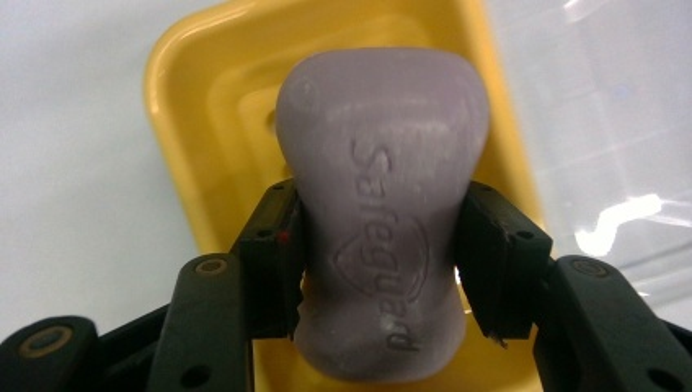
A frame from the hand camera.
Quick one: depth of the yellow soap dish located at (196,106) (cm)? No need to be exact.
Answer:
Roughly 10 centimeters.
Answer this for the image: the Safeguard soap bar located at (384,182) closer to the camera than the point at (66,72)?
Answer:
Yes.
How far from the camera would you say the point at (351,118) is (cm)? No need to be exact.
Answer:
It's about 7 centimeters away.
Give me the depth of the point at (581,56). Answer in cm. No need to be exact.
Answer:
It's roughly 12 centimeters from the lens.
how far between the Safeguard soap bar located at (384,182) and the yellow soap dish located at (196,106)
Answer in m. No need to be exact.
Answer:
Somewhere around 0.06 meters.
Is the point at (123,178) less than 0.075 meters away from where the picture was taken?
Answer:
No.
